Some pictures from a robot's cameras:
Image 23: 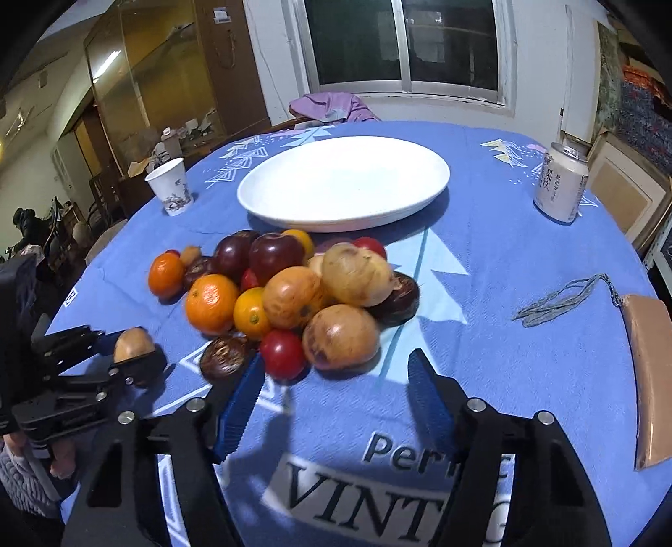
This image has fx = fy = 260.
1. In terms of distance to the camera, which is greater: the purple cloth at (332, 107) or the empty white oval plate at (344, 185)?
The purple cloth.
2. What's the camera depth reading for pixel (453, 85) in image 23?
96.4 cm.
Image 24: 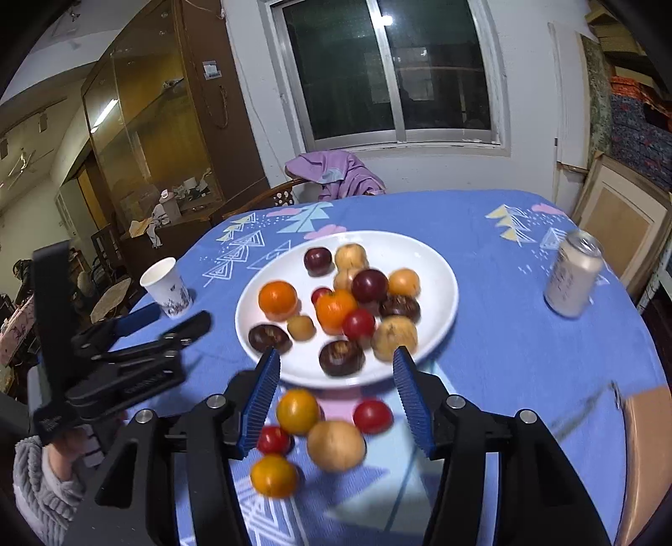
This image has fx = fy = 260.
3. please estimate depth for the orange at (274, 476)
14.5 cm.
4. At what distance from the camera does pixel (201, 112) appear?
86.2 cm.
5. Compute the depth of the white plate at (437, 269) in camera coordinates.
29.8 cm.
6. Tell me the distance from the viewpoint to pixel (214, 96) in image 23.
87.1 cm.
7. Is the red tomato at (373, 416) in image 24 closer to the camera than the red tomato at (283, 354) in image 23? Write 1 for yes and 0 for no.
0
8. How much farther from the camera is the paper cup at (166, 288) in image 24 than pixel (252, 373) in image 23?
23.6 cm.
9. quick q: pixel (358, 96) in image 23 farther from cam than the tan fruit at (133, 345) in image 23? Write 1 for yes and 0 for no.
1
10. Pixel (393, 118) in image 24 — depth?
117.0 cm.
